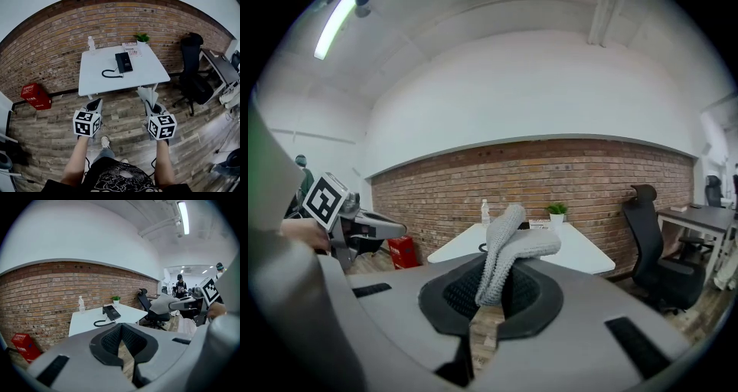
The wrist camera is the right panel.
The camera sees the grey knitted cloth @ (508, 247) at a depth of 90mm.
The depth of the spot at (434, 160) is 1152mm.
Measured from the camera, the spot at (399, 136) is 1073mm away.
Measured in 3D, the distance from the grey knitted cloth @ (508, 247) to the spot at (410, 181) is 1605mm.
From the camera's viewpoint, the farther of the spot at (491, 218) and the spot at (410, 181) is the spot at (410, 181).
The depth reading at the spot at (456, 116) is 887mm.
